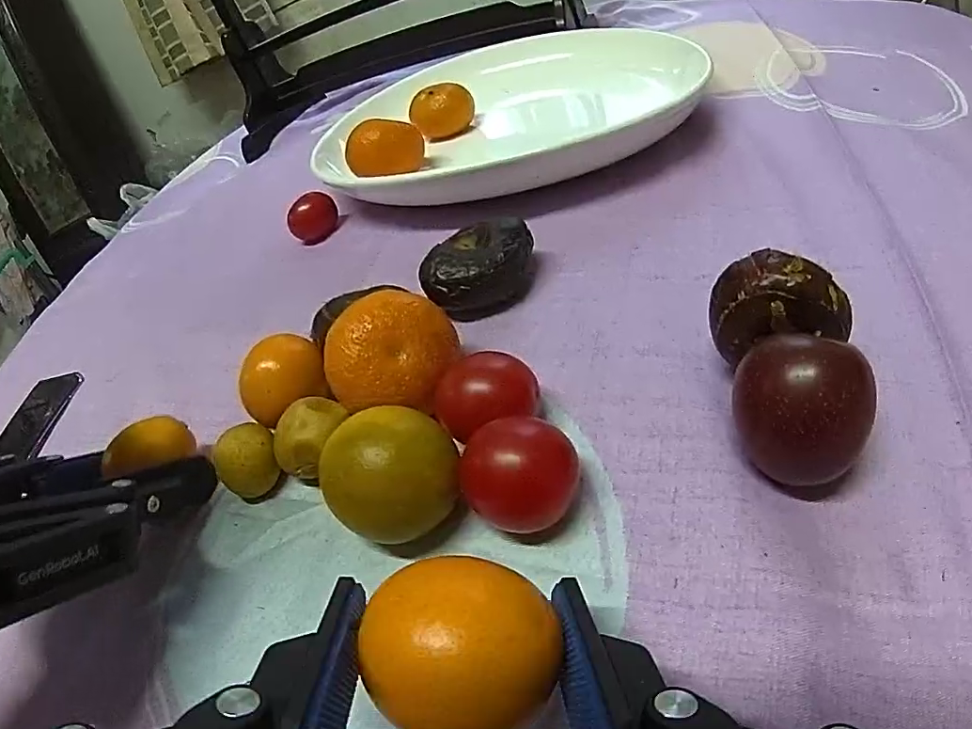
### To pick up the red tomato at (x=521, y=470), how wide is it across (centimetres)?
Probably around 3.0cm.

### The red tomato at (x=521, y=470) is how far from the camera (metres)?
0.138m from the camera.

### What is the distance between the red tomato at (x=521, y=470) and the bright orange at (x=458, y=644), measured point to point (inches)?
Roughly 2.2in.

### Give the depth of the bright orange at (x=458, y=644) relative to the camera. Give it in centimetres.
Maybe 9.3cm.

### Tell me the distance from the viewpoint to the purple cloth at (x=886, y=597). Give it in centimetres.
10.6cm from the camera.

